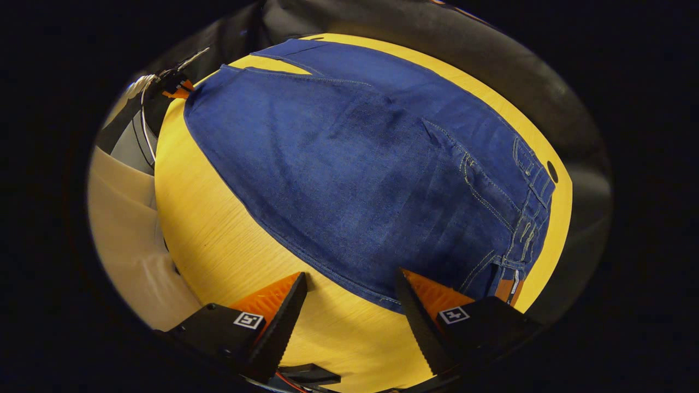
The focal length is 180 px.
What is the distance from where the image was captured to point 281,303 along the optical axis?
0.085 m

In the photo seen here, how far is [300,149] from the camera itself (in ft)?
0.548

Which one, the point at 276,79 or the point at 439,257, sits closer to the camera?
the point at 439,257

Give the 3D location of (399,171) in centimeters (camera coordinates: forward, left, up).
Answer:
(16.0, -4.7, 3.2)

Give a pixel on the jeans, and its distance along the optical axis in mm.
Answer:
(355, 164), 162 mm

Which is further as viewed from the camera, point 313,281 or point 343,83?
point 343,83

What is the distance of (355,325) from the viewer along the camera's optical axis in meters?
0.133

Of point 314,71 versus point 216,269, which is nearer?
point 216,269

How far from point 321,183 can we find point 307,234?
54 mm

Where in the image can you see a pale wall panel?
[125,229]

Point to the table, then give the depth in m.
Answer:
(218, 234), 0.152 m

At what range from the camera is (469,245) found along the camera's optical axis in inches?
5.50

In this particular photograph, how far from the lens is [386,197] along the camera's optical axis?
0.156 metres

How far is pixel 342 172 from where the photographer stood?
16.1 centimetres

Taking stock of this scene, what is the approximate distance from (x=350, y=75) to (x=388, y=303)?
33.4 centimetres

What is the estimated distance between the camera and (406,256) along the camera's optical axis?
0.467 feet

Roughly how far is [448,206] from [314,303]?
0.553 feet

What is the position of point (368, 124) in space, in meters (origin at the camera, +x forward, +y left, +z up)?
(0.172, -0.020, 0.094)

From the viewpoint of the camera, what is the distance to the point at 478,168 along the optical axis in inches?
6.15

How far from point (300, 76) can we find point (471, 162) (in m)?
0.279
